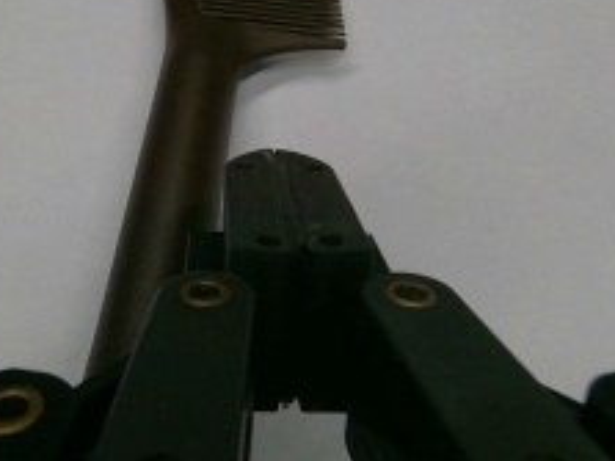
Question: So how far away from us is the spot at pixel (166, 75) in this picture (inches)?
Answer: 5.4 inches or so.

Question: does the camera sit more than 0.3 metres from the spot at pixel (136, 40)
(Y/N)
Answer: N

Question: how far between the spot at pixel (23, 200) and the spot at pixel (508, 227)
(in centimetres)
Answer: About 10.9 centimetres.

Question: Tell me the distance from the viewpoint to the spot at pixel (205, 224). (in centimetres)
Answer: Maybe 10.4 centimetres.

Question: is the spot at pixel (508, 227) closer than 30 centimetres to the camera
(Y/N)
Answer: Y

